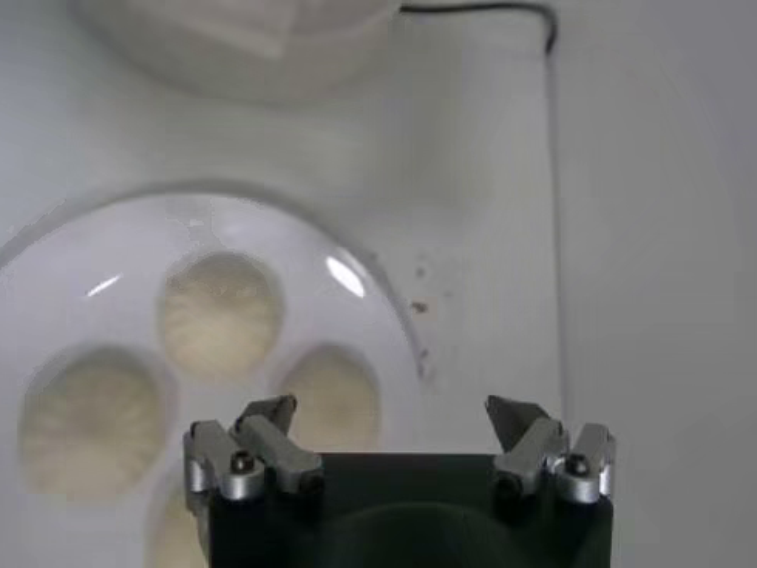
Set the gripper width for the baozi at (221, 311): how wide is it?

86 mm

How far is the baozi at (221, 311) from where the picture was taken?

364 mm

